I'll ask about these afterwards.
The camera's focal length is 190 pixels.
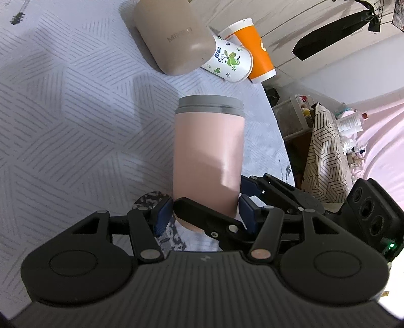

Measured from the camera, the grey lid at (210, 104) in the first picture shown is 13 centimetres away.
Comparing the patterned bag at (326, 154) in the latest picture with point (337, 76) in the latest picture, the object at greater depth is point (337, 76) in the latest picture.
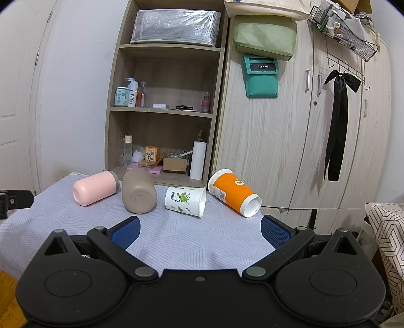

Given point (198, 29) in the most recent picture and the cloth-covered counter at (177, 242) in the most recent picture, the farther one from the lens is point (198, 29) in the most recent picture.
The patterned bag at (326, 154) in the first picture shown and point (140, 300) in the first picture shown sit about 77 centimetres from each other.
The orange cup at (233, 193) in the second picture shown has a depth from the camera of 45 centimetres.
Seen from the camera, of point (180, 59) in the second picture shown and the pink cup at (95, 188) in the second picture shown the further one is point (180, 59) in the second picture shown.
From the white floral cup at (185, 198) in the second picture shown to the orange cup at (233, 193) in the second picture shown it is 13 centimetres.
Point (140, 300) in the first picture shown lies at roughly 4 centimetres from the camera.
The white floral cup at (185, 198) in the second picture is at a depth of 39 centimetres.
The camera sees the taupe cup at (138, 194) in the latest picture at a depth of 36 centimetres.
